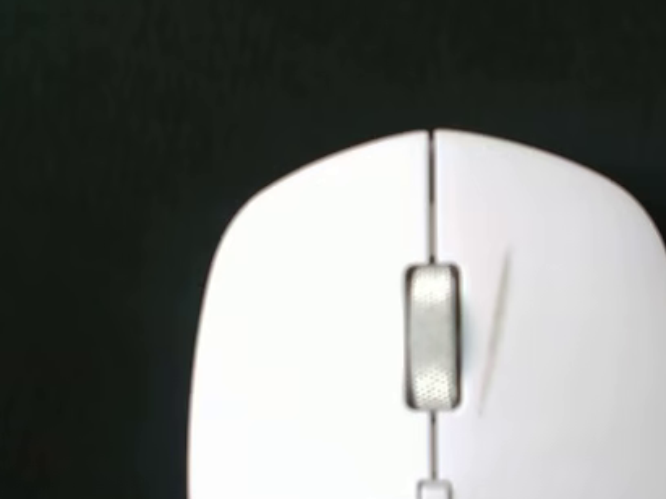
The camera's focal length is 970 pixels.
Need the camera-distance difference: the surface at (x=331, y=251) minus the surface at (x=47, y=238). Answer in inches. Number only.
-1.4
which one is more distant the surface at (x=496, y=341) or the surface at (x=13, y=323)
surface at (x=13, y=323)
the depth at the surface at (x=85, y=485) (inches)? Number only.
5.7
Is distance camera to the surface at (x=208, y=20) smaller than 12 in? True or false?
true
